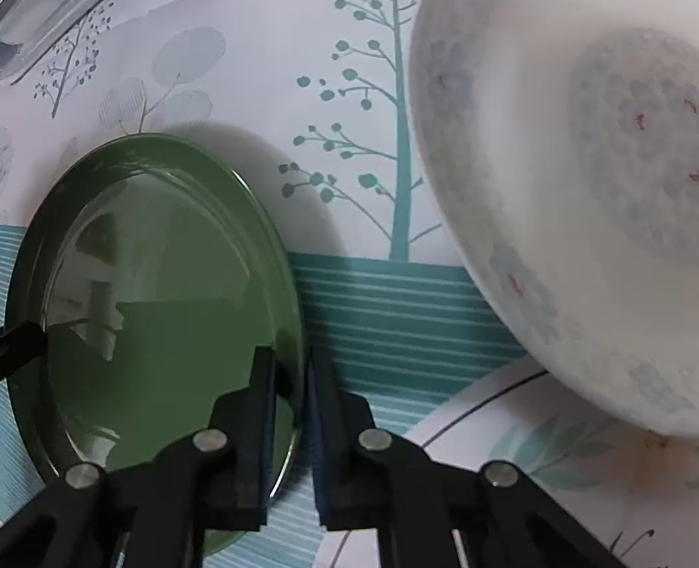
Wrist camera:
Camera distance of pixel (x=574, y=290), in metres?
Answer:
0.111 m
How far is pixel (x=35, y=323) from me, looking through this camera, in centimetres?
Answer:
16.5 cm
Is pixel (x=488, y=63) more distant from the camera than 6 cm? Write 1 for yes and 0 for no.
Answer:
1
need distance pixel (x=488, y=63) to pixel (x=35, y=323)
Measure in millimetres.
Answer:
233 mm
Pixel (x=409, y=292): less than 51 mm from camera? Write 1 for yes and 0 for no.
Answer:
0
